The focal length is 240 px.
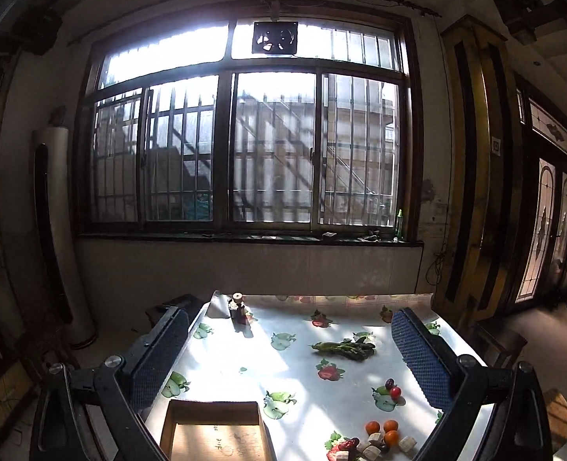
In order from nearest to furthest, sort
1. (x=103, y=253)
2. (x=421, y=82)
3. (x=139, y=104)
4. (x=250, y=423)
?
(x=250, y=423), (x=421, y=82), (x=139, y=104), (x=103, y=253)

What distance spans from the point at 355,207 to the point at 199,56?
156.2 cm

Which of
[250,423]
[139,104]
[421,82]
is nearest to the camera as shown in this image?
[250,423]

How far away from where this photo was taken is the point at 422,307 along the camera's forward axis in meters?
0.81

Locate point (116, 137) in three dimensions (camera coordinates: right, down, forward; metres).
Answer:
(-1.308, -0.739, 1.461)

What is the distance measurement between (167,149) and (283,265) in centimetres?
114.0

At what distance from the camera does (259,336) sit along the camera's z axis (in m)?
0.72

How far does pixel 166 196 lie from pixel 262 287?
3.107 ft

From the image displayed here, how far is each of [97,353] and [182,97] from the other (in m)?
2.02

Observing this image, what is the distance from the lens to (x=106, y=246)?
4.896ft

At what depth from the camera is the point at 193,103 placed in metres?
1.42

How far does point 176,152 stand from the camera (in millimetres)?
1509

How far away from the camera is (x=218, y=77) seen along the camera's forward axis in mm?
1368

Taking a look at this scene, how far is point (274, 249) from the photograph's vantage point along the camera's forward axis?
1.48 metres

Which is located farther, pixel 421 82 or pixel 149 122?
pixel 149 122

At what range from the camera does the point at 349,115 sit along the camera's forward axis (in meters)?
1.43

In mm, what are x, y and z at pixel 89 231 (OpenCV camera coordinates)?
(-1611, -10, 1526)

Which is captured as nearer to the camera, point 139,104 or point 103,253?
point 139,104

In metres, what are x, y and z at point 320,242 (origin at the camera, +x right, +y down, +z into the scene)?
(0.222, 0.073, 1.462)

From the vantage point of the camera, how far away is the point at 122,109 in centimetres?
140.2

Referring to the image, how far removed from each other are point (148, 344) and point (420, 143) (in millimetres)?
1694

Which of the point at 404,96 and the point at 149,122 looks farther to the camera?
the point at 149,122

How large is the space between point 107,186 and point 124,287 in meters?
0.84
